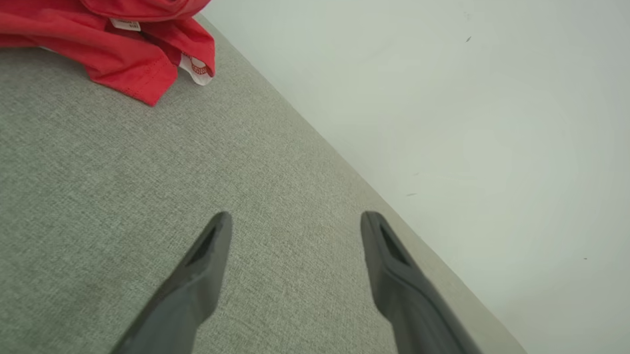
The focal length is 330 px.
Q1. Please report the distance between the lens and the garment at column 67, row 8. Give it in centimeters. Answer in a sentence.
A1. The garment at column 67, row 8 is at a depth of 16.3 centimeters.

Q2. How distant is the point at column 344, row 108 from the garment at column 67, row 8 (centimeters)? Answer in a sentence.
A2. The distance from the garment at column 67, row 8 to the point at column 344, row 108 is 46.3 centimeters.

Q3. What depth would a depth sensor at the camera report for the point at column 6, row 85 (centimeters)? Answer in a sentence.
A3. From the viewpoint of this photo, the point at column 6, row 85 is 14.7 centimeters away.

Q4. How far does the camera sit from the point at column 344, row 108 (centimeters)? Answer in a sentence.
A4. Along the camera's viewing axis, the point at column 344, row 108 is 58.8 centimeters out.

